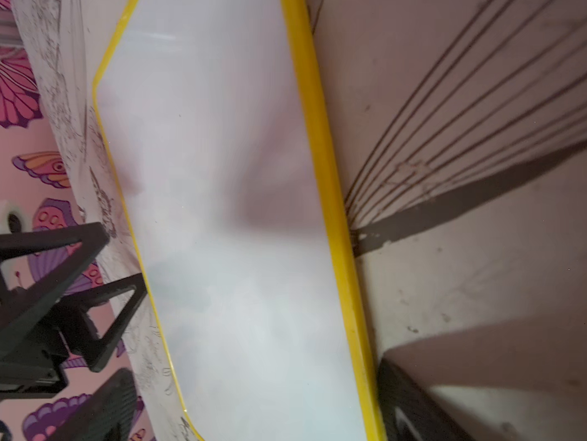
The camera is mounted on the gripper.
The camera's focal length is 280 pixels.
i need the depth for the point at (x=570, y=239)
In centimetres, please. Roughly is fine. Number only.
6
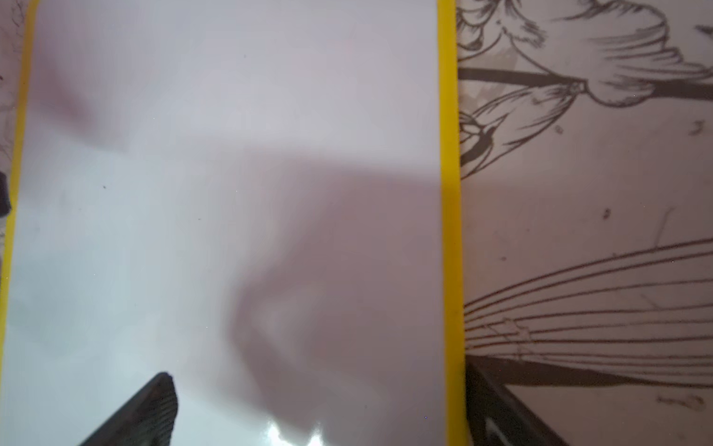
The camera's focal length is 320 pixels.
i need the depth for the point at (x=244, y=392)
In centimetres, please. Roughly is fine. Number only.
12
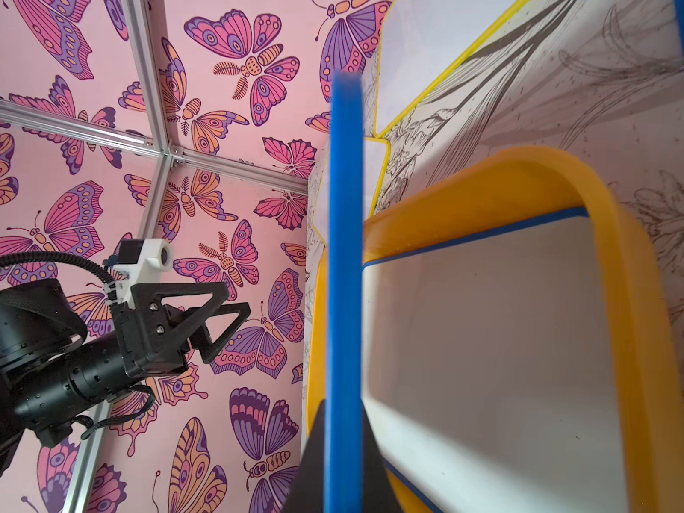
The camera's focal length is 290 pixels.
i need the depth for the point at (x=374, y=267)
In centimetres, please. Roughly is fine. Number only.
42
